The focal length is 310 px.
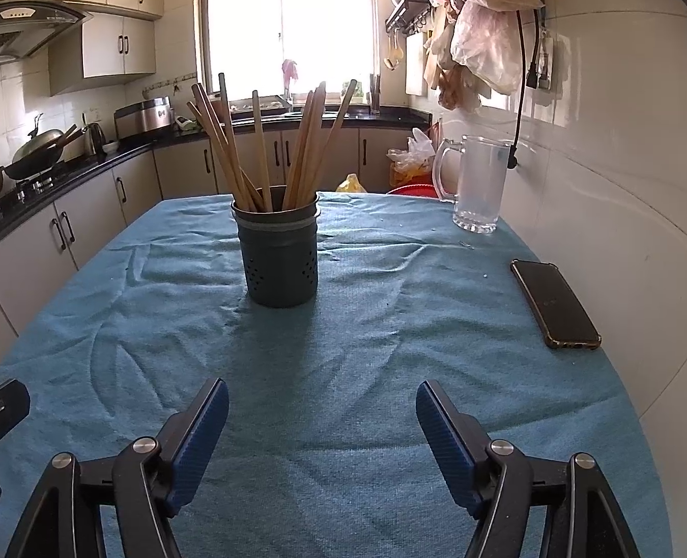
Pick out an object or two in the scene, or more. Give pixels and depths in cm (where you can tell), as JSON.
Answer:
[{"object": "black phone", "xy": [554, 304], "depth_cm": 30.7}, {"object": "dark perforated utensil holder", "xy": [282, 259], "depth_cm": 27.5}, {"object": "glass mug", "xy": [478, 185]}]

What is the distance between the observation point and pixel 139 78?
1492 millimetres

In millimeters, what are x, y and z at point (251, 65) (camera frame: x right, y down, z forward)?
(-579, -1444, 1674)

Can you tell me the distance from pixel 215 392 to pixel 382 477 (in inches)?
5.16

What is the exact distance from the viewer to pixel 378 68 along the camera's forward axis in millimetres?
1577

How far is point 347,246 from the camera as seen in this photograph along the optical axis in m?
0.416

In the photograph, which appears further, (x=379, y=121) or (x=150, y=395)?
(x=379, y=121)

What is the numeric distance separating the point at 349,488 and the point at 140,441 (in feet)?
0.468

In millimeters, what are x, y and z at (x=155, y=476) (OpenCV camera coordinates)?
(-47, 50, 57)

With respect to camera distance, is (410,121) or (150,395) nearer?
(150,395)

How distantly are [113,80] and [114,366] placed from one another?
2.070 meters

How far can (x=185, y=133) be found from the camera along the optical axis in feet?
4.907

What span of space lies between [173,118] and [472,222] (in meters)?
1.842

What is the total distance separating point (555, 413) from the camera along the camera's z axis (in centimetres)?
19.9

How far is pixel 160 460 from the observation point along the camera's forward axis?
60mm

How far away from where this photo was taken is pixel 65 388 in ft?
0.624

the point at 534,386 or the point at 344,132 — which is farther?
the point at 344,132

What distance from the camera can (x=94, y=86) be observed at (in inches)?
46.95
